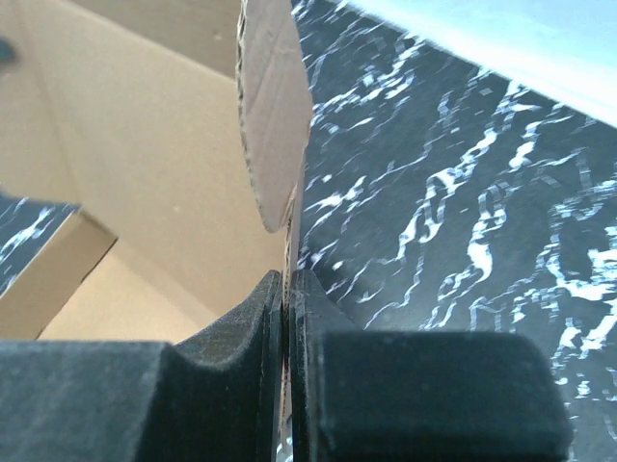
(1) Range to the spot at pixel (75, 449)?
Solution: Looks like 3.2 centimetres.
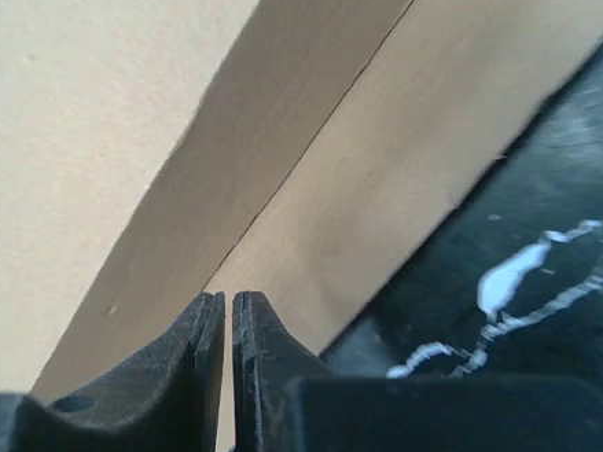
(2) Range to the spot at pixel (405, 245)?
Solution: Looks like 18.0 centimetres.
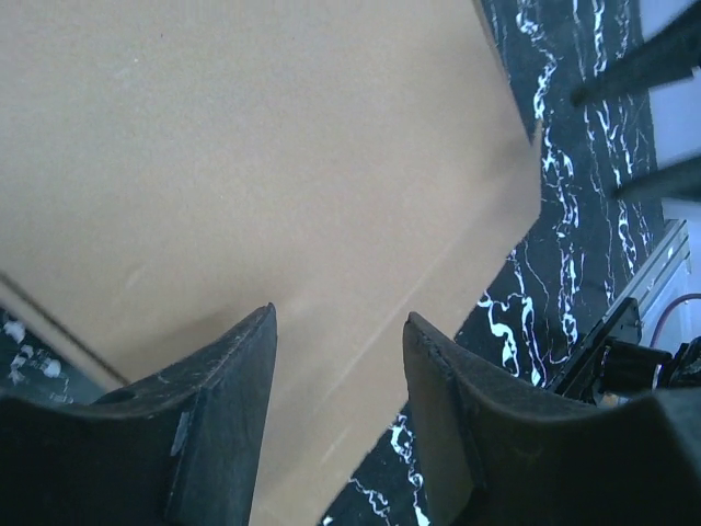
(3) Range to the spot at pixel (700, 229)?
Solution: Looks like 62.0 centimetres.
